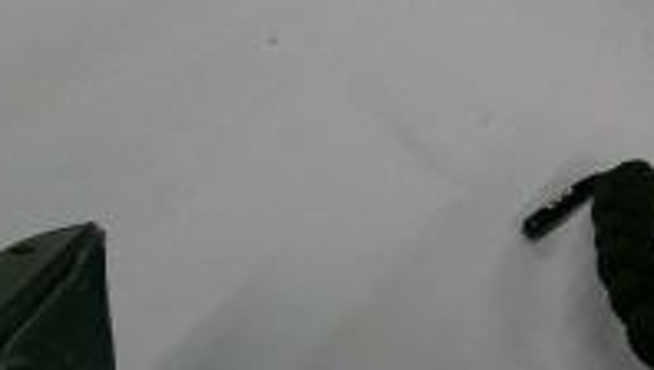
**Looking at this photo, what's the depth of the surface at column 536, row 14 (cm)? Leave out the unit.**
17.2

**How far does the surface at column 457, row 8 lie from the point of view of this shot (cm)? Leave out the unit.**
17.0

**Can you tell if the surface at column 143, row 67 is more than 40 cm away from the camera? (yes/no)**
no

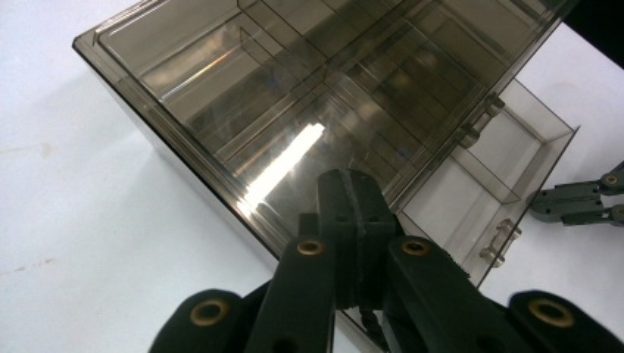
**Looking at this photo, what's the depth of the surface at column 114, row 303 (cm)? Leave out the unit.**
18.3

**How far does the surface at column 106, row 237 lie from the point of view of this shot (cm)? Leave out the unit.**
19.2

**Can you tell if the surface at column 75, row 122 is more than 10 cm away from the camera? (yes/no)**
yes

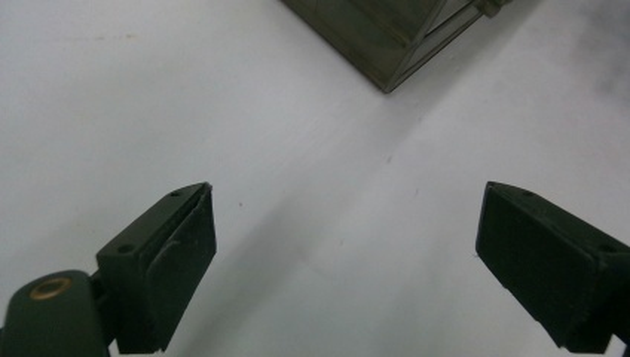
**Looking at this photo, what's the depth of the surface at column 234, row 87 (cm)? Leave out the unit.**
17.2

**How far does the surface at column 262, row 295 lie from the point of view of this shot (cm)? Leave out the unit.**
13.6

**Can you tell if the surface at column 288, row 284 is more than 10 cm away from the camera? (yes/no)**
yes

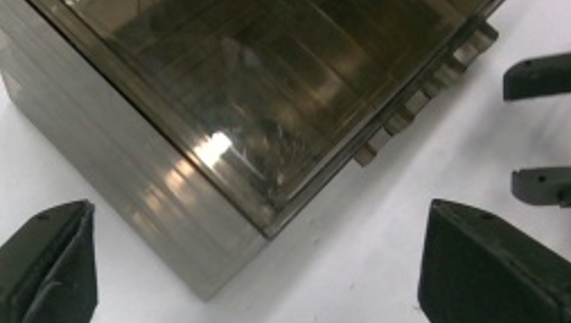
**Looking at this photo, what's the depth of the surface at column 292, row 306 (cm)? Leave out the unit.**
22.3

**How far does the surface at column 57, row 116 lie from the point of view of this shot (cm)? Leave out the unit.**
18.2

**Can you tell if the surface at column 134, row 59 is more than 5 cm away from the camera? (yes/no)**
yes

